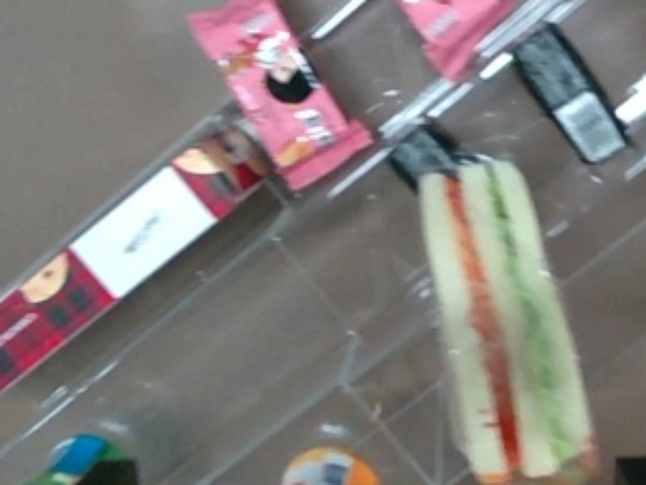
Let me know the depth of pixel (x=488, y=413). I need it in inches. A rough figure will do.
13in from the camera.

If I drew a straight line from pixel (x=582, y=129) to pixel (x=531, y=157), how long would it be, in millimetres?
Close to 144mm.

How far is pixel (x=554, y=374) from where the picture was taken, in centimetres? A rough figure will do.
33cm from the camera.

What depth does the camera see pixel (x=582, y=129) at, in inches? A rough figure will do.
It's about 15in away.

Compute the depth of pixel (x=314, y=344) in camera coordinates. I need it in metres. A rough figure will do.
Maybe 0.58m.

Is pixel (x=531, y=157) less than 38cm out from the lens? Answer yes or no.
no

